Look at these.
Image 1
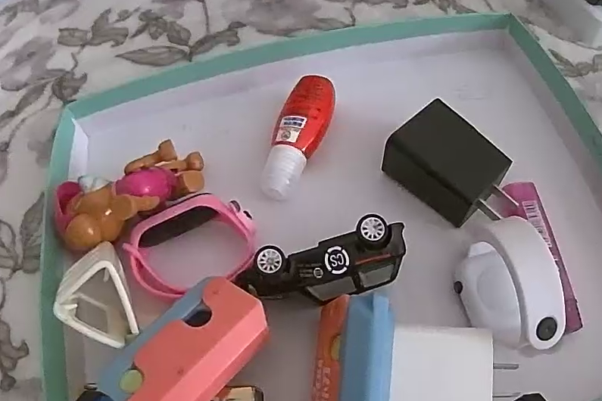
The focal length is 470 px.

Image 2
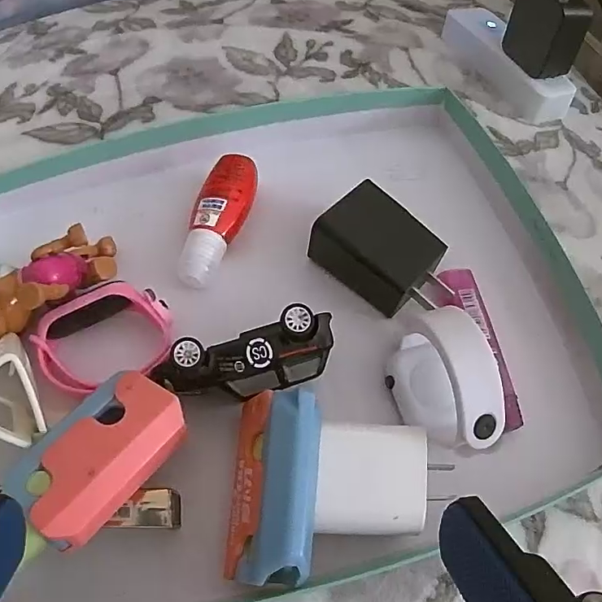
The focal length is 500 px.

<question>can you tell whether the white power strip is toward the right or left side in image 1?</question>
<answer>right</answer>
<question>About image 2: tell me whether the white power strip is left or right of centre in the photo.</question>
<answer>right</answer>
